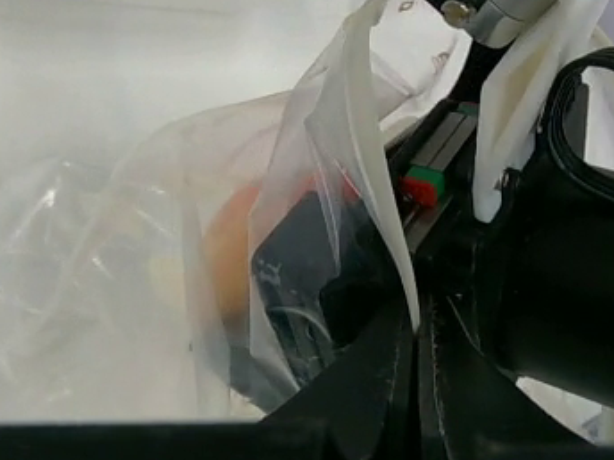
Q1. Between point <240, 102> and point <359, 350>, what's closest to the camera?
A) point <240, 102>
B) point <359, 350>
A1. B

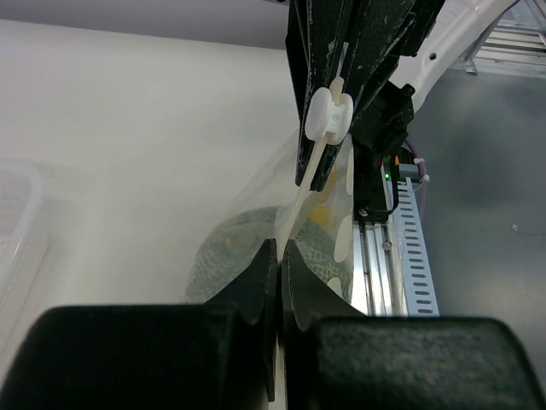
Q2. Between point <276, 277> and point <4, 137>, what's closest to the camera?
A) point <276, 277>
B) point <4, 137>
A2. A

